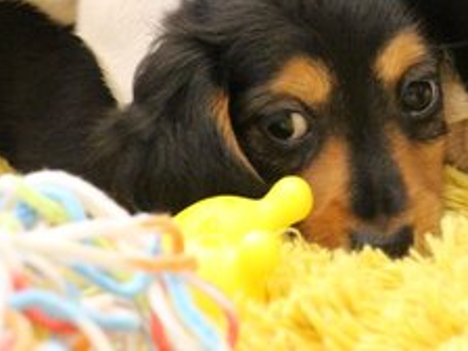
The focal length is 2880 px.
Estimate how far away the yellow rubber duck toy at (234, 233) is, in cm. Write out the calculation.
Edge pixels: (180, 233), (313, 197)
Physical span ~ 3.5 cm
Span in the image = sqrt((313 - 180)**2 + (233 - 197)**2) = 138 px
Distance = focal length * physical span / span in the image = 2880 * 3.5 / 138 = 73.0 cm
